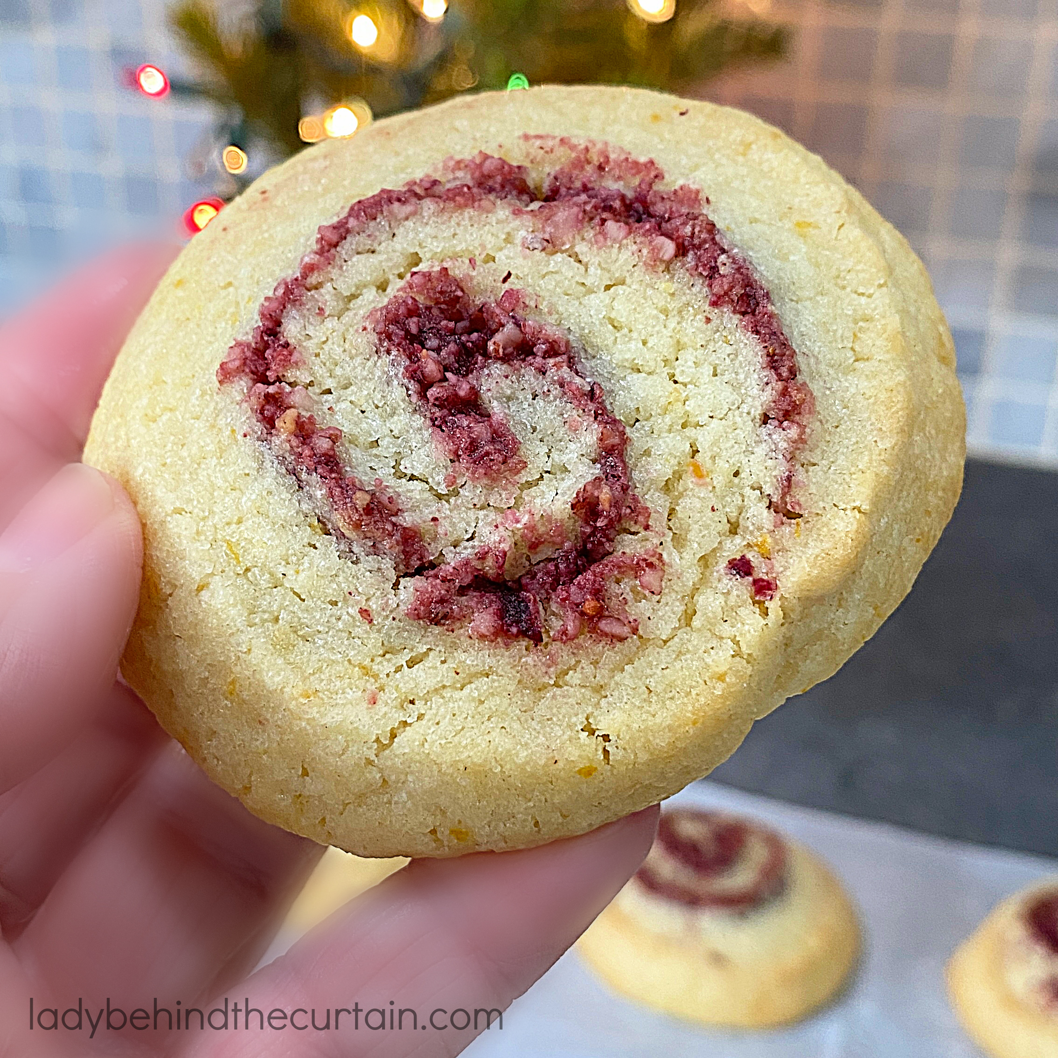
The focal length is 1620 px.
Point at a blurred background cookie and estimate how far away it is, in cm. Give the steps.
Location: (726, 925)
Edge pixels: (599, 916), (859, 933)
Size in the image = √((859 − 599)² + (933 − 916)²) = 261 px
True size ≈ 6.0 cm
Depth = focal length × true size / size in the image = 1620 × 6.0 / 261 = 37.2 cm
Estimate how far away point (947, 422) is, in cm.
24.8
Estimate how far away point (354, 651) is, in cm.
23.6
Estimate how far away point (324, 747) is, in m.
0.235
